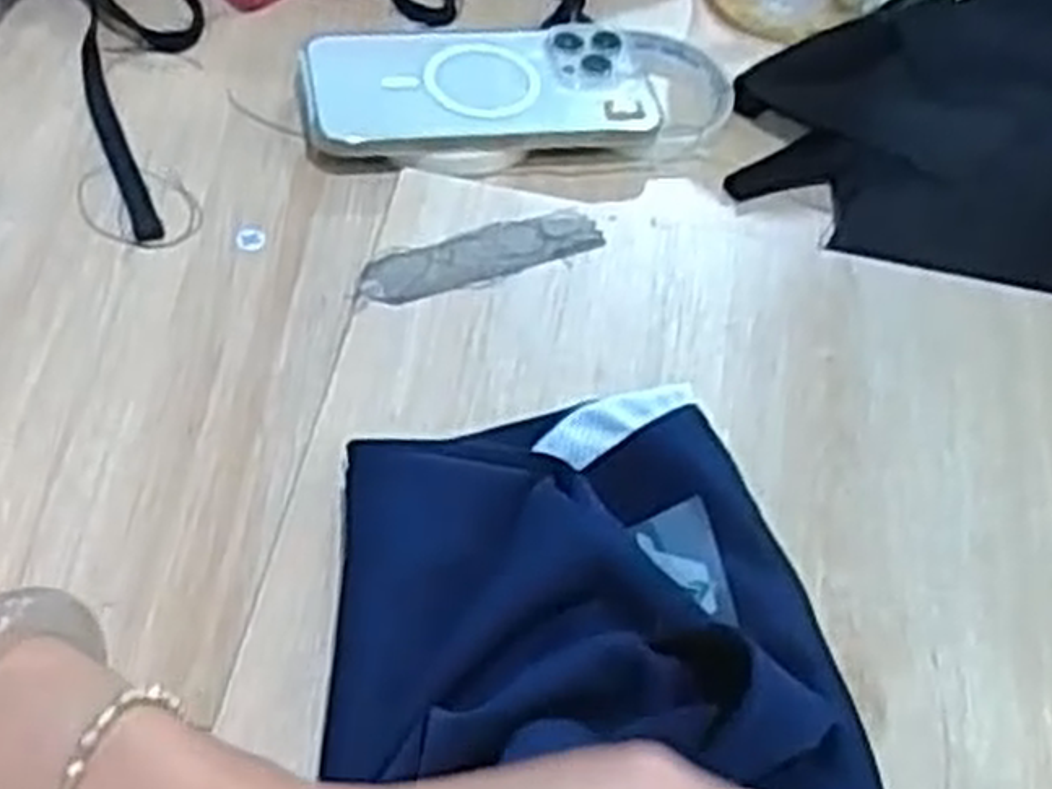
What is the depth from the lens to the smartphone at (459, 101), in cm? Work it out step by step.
Edges: (300, 101), (652, 87)
Actual size across the view ≈ 16.4 cm
Apparent size = √((652 - 300)² + (101 - 87)²) = 352 px
Focal length ≈ 1290 px
Depth = focal length · actual size / apparent size = 1290 · 16.4 / 352 = 60.1 cm
